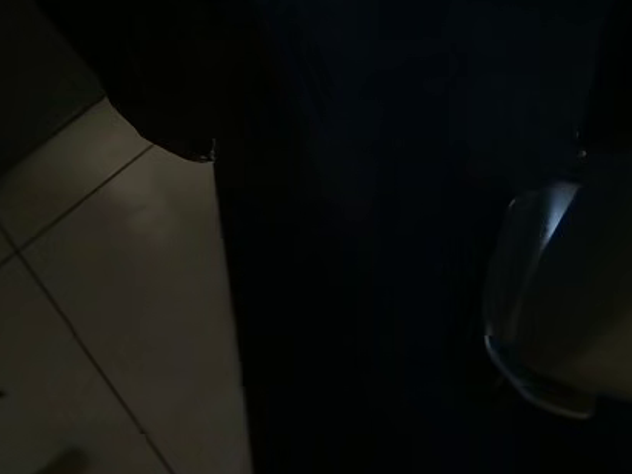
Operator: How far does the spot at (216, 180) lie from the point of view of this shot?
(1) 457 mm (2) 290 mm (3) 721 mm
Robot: (3)
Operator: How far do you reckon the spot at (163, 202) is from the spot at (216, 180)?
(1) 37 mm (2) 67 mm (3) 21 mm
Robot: (2)
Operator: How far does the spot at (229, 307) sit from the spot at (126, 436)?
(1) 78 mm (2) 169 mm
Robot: (2)
